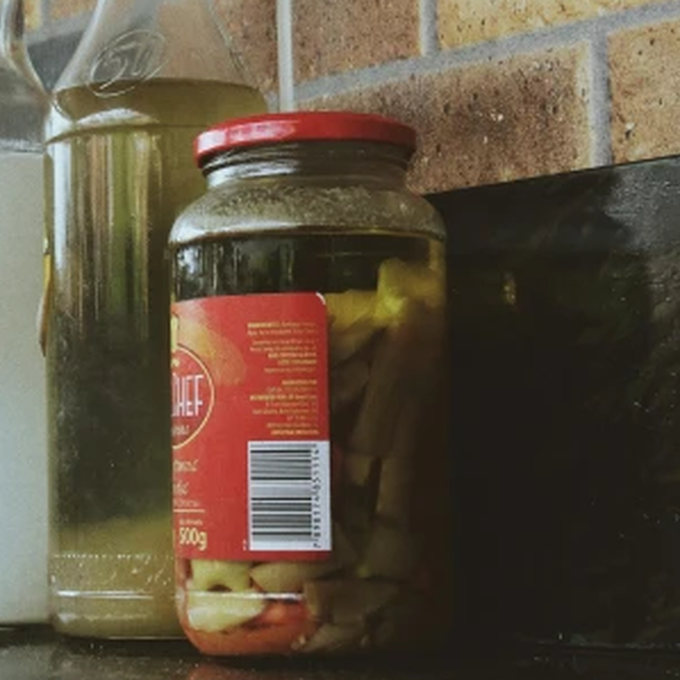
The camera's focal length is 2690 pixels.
The length of the glass jar is about 18.0 centimetres.
The camera is separated from the glass jar by 88.3 centimetres.
The width of the glass jar is 8.9 centimetres.
